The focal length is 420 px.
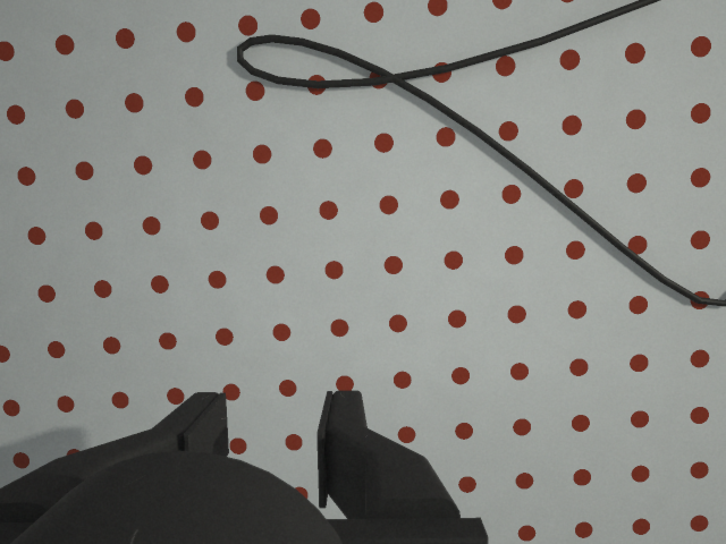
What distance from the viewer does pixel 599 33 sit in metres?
0.18

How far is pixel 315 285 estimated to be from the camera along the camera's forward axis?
20.0 cm

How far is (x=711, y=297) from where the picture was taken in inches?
7.69

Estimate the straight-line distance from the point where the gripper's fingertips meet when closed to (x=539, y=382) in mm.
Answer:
129

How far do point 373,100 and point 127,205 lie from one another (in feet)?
0.41

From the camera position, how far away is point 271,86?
0.19 metres

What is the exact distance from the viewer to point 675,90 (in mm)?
185

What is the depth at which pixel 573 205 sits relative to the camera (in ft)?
0.62

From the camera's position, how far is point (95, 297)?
0.20m

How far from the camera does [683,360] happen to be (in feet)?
0.65

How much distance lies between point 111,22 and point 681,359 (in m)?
0.30

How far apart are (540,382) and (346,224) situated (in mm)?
119

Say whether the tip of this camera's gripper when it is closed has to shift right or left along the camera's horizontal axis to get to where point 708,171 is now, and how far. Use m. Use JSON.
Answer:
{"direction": "right", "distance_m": 0.182}

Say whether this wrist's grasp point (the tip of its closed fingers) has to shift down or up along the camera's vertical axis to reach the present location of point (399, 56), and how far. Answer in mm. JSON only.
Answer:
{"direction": "up", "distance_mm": 144}

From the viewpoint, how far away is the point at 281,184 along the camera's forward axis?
19.5cm

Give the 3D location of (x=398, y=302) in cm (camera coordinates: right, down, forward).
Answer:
(1.7, 1.4, 20.0)

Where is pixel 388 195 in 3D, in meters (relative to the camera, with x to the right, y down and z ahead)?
(0.012, -0.035, 0.194)

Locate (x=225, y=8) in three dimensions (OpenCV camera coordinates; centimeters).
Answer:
(-6.1, -11.6, 18.7)

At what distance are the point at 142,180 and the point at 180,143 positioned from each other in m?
0.03

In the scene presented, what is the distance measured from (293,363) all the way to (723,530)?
0.23m

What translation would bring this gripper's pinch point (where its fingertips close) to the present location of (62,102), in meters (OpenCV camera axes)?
(-0.109, -0.127, 0.055)

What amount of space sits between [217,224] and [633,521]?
9.78 inches
